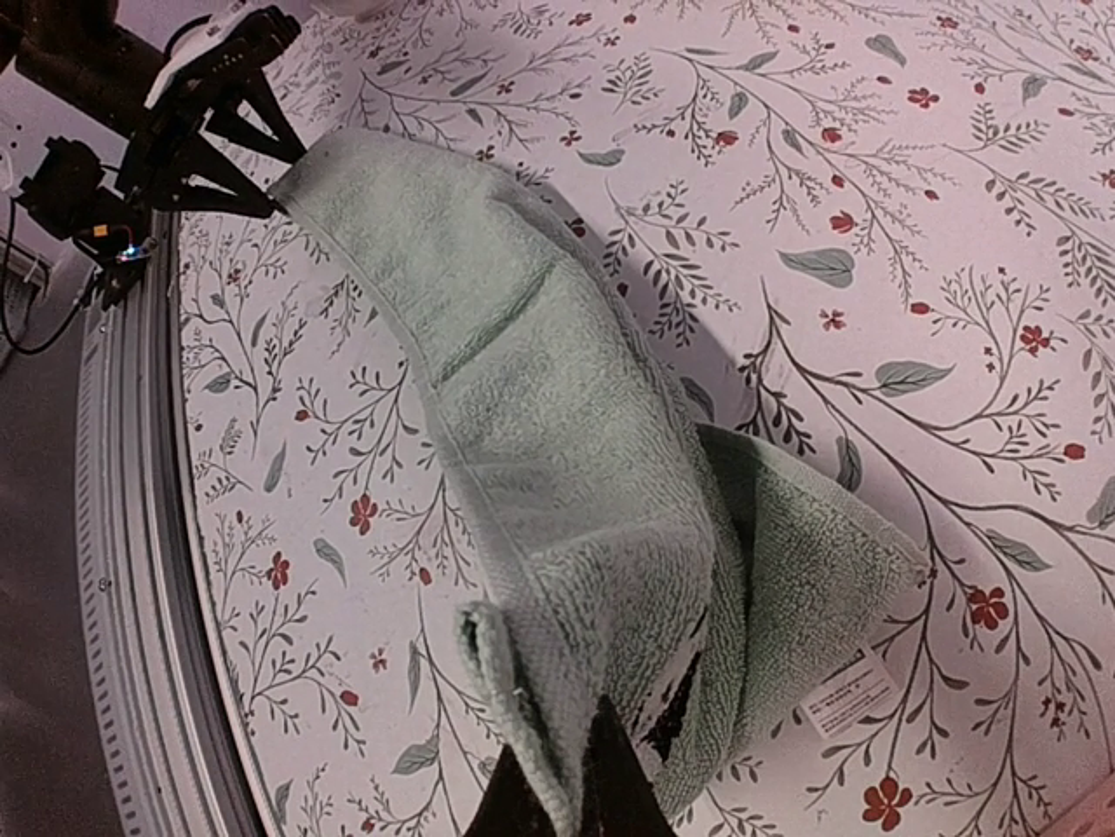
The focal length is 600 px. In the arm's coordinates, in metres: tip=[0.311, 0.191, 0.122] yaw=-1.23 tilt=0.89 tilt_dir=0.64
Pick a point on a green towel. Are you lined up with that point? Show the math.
Green towel: at (680, 574)
Going straight down, the gripper lands at: (680, 678)
Error right in the image ~ 0.014 m
Error up in the image ~ 0.029 m
Image right, in the arm's axes = (cos(yaw), sin(yaw)) = (cos(-1.23), sin(-1.23)) = (0.334, -0.942)
Image up, in the arm's axes = (-sin(yaw), cos(yaw)) = (0.942, 0.334)
Move = error right * image right + error up * image up = 0.014 * (0.334, -0.942) + 0.029 * (0.942, 0.334) = (0.032, -0.004) m
New position = tip + move = (0.311, 0.191) + (0.032, -0.004) = (0.343, 0.187) m
Distance to move = sqrt(0.032**2 + (-0.004)**2) = 0.032 m
Lined up (within 0.02 m)? 0.032 >= 0.02, so no
